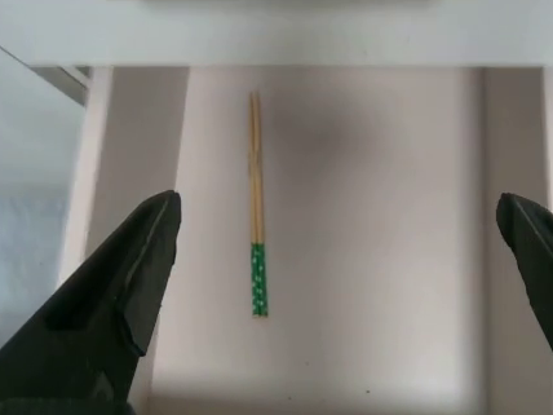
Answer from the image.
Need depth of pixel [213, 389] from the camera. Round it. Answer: 41 cm
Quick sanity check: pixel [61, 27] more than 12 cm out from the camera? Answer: yes
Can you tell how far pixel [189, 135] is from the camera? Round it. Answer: 46 cm
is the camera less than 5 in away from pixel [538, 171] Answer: no
